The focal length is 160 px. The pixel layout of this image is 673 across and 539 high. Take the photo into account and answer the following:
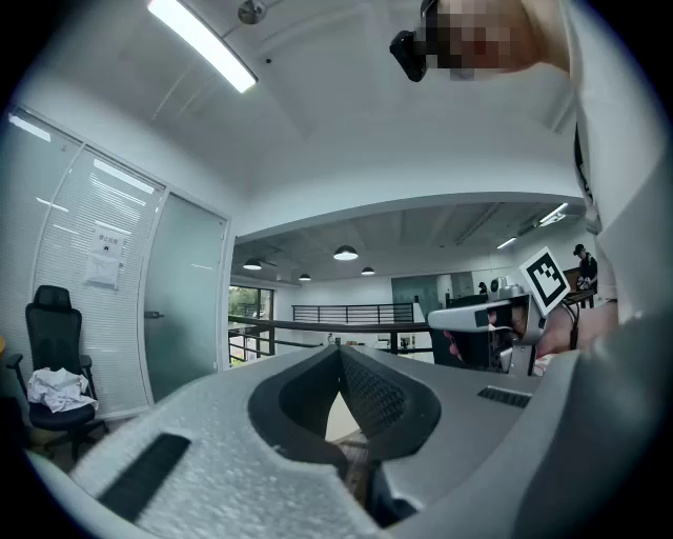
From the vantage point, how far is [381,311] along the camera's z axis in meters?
6.907

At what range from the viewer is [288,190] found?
1979 millimetres

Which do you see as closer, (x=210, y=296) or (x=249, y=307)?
(x=210, y=296)

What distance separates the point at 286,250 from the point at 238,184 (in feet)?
14.264

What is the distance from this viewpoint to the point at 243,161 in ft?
7.116

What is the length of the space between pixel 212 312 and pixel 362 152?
2.781 metres

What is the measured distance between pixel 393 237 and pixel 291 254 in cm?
432.9

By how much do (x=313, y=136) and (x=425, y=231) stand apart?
4.930 metres

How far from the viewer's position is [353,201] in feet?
5.230

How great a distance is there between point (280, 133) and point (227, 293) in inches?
98.12

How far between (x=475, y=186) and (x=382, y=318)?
648.6 centimetres

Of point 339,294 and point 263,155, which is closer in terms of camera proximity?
point 263,155

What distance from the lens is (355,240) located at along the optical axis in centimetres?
604.5

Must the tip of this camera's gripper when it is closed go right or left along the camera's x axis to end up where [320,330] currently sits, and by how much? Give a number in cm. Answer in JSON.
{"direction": "left", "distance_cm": 19.3}

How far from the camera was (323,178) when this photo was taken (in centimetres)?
181.6

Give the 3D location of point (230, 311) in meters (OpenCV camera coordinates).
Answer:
(-4.250, 1.714, 5.488)

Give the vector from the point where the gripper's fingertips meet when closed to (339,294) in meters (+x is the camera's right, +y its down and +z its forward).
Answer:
(0.046, 1.197, 7.341)

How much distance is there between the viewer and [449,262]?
6133 mm

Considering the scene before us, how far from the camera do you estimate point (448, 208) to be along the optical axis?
4.026 m

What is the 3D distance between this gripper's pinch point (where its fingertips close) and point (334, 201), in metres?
1.750

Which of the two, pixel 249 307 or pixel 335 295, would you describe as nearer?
pixel 249 307

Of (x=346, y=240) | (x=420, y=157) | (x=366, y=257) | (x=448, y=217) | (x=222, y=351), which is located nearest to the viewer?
(x=420, y=157)

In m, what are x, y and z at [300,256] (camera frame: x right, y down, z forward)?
(-1.758, -0.541, 7.246)

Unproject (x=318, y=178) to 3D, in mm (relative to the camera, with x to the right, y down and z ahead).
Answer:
(-252, -1136, 1847)

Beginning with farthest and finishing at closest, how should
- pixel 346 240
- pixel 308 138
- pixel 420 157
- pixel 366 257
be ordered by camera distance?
1. pixel 366 257
2. pixel 346 240
3. pixel 308 138
4. pixel 420 157

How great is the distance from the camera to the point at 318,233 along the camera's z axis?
5354 mm

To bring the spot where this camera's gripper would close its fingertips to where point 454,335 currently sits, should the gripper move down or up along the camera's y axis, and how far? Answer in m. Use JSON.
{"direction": "down", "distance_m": 0.041}
